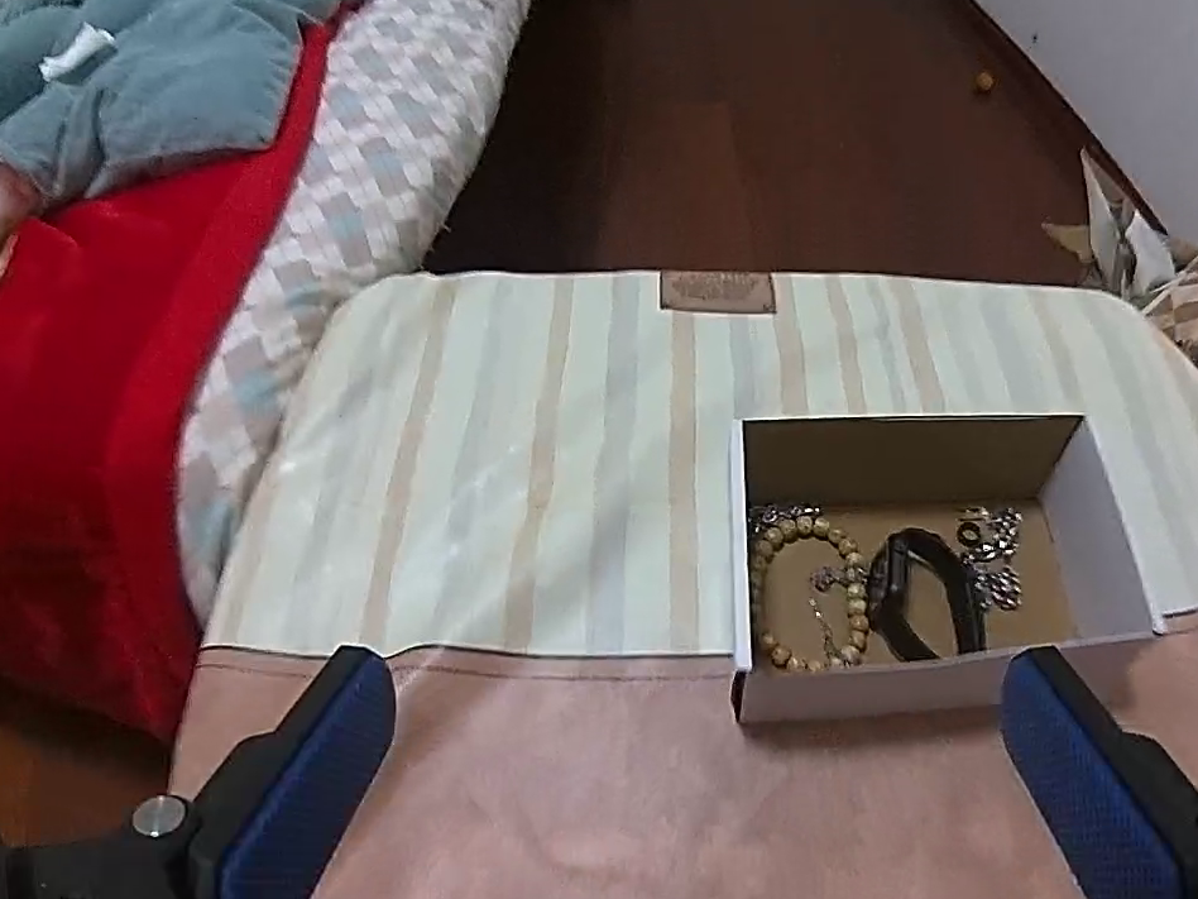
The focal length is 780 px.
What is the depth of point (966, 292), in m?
0.504
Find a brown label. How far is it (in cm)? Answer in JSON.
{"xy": [690, 293], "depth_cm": 50.5}
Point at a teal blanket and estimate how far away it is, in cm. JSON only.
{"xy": [185, 8], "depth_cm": 59.5}
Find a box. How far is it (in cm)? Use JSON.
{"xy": [880, 476], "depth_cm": 38.3}
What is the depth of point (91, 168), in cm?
55.6
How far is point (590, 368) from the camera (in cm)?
46.4
